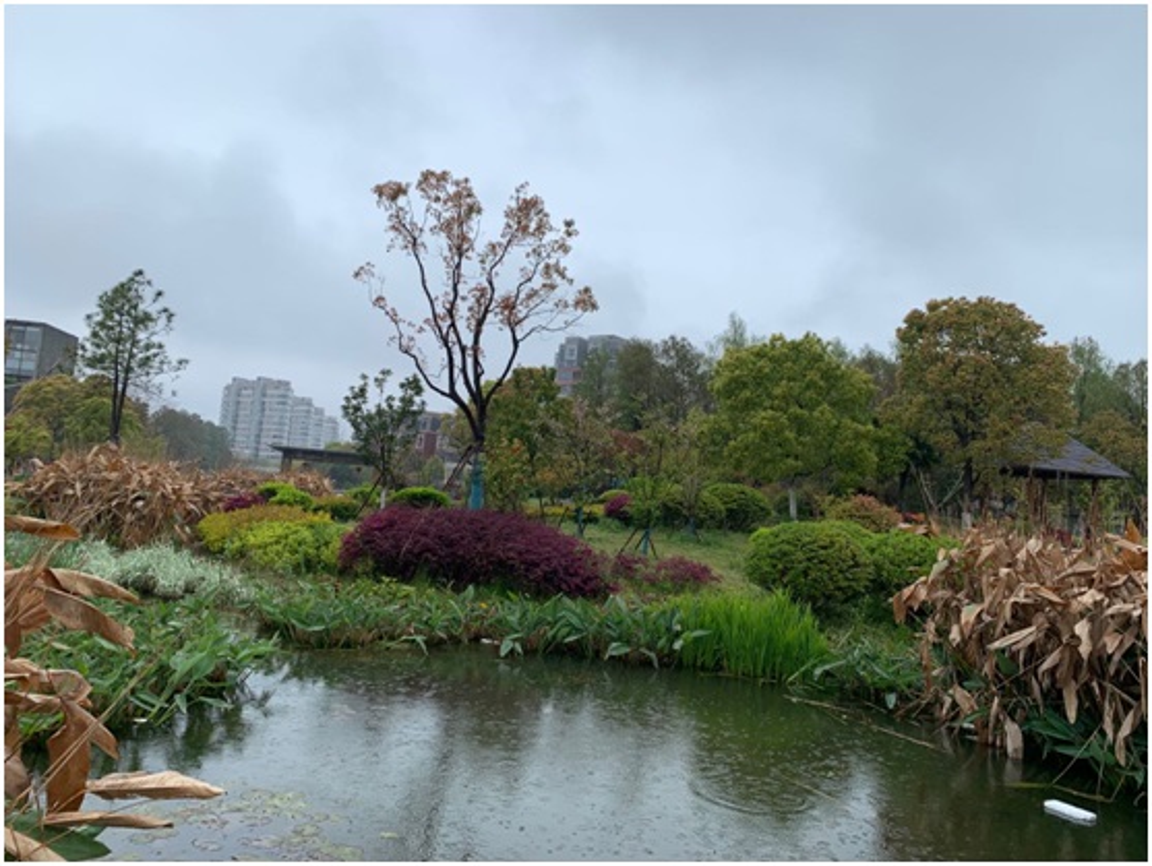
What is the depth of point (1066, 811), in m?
3.057
